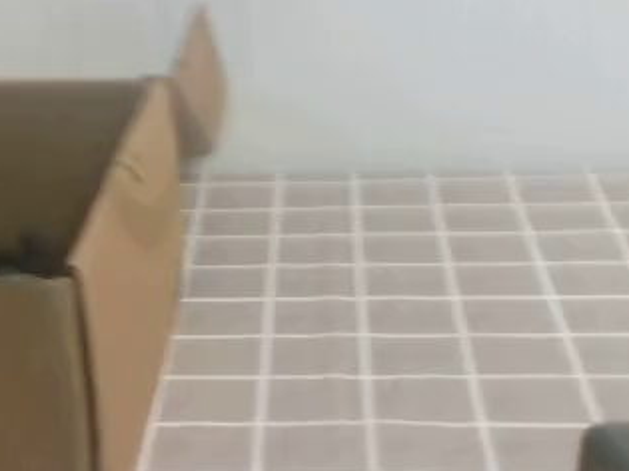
Where along the depth axis is point (262,100), counting from the camera? Use cm. Approximately 75.9 centimeters.
what is distance of point (264,34) to the camera
Use cm. Around 74.0 centimeters.
Camera-to-point (158,384) range? Use cm. 55.1 centimeters from the camera.
Determine whether point (62,384) or point (356,108) is closer to the camera. Should be point (62,384).
Quick check: how far is point (594,62) from point (264,34)? Use cm. Best guess: 19.8 centimeters.
